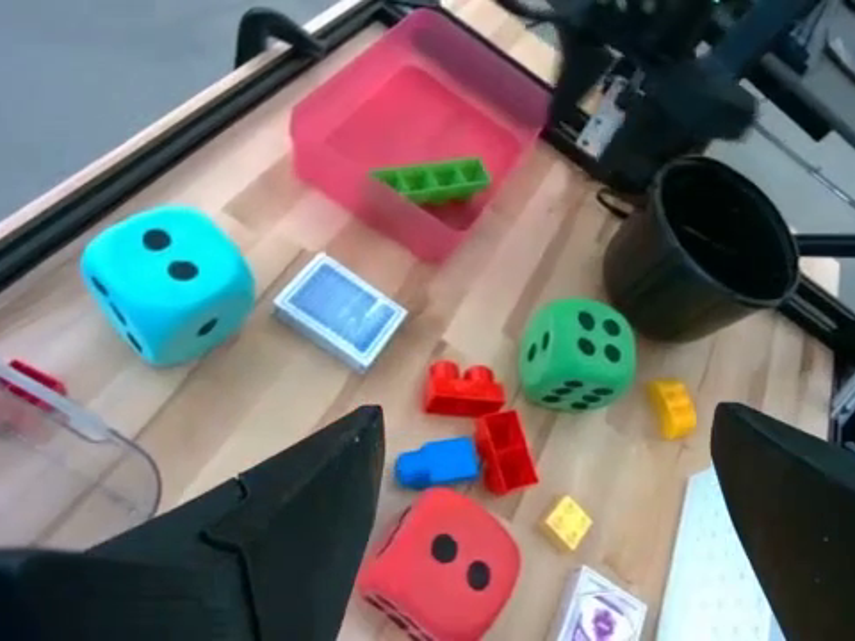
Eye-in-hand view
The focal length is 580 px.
Sweeping a vertical line from the image's left edge toward its right, would it reach the green block seen at (578, 340) before the teal die seen at (170, 282)?
No
Copying the photo's arrangement of the green block seen at (578, 340) and the teal die seen at (170, 282) onto a shelf, which side would the green block seen at (578, 340) occupy, left or right?
Right
